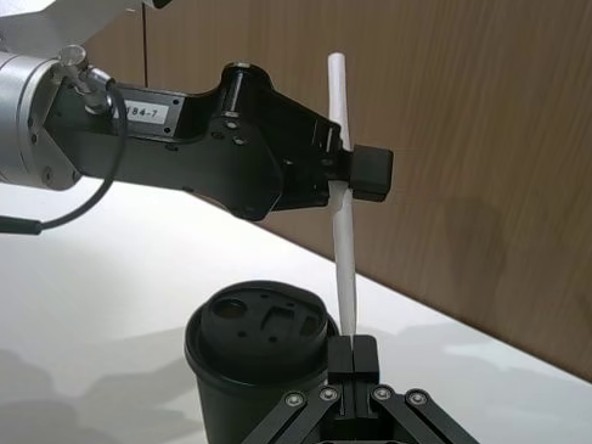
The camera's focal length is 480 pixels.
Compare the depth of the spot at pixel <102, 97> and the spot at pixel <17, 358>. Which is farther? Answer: spot at pixel <17, 358>
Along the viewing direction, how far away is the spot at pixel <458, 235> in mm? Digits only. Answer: 445
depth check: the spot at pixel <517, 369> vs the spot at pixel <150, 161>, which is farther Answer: spot at pixel <517, 369>
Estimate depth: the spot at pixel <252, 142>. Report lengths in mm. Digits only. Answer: 204
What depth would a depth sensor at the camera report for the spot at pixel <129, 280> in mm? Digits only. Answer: 482
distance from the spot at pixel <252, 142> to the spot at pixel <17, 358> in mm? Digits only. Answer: 298
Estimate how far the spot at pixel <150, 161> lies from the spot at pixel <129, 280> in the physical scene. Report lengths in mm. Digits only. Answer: 291
